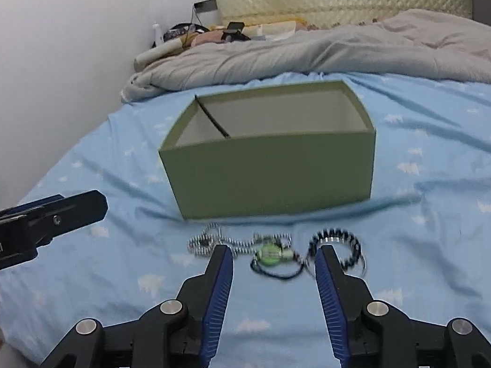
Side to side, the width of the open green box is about 23.8 centimetres.
